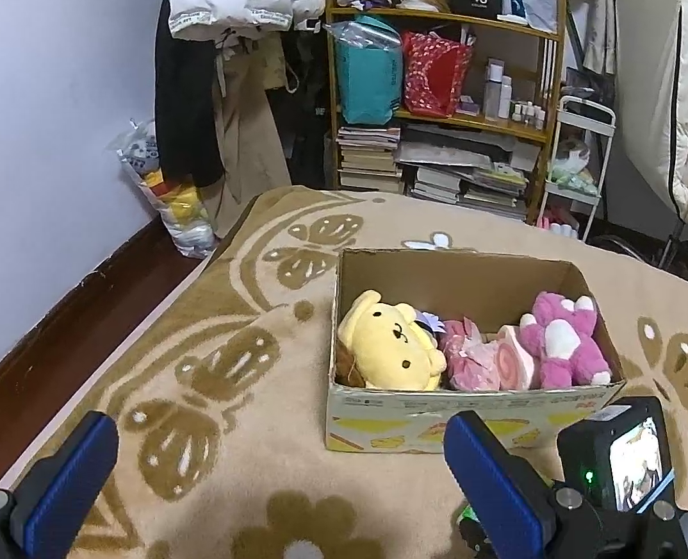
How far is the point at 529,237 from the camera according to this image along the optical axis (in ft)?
1.98

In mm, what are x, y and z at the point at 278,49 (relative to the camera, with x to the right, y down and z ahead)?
(-171, -704, 1047)

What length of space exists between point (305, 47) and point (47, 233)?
3.263 ft

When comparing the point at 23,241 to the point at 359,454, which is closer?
the point at 359,454

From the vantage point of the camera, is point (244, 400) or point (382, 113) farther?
point (382, 113)

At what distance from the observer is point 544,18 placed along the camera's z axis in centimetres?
83.3

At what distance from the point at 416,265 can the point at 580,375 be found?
177 mm

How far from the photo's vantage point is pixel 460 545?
0.26m

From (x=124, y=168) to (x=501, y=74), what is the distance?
1218 mm

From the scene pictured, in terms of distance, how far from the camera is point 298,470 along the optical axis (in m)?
0.31

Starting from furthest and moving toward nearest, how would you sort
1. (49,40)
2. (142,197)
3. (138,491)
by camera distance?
(142,197) → (49,40) → (138,491)

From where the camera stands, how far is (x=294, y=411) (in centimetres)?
35.1

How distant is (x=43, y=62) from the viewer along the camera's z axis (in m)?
0.70

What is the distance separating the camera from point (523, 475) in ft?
0.25

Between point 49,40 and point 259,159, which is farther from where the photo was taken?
point 259,159

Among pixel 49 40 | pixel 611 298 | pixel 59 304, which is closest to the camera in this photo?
pixel 611 298

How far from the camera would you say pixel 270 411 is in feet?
1.15

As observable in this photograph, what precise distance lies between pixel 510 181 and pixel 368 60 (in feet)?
1.91

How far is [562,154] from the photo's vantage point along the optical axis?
1.09 m

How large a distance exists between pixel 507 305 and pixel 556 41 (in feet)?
3.13

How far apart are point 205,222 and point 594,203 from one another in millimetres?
1263

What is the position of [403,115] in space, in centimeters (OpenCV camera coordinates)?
(19.3, -49.4, 111.9)

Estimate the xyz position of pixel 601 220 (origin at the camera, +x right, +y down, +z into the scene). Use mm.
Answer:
(1062, -247, 1350)
